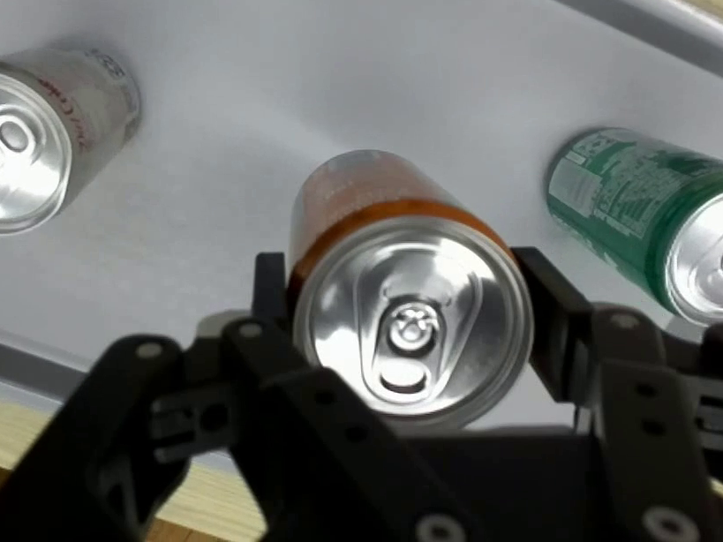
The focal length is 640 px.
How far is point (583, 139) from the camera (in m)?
0.31
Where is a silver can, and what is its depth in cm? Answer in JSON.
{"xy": [412, 313], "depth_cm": 14.5}
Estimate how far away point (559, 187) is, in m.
0.30
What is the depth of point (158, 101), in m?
0.30
